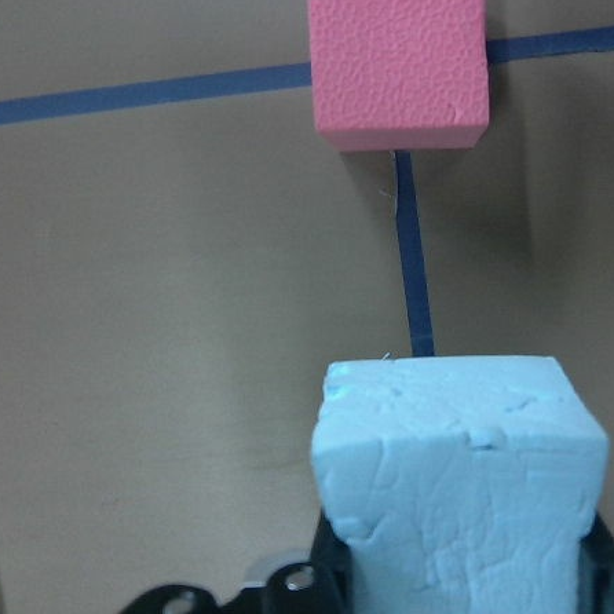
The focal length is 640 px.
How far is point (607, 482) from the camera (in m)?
0.289
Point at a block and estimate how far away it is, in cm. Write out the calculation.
Location: (459, 466)
Endpoints: (318, 485), (600, 485)
Size in the image = 600 − 318 = 282 px
Real size ≈ 5.6 cm
Distance from the camera = focal length × real size ÷ size in the image = 640 × 5.6 ÷ 282 = 12.7 cm
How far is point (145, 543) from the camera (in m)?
0.294
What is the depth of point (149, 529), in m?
0.293
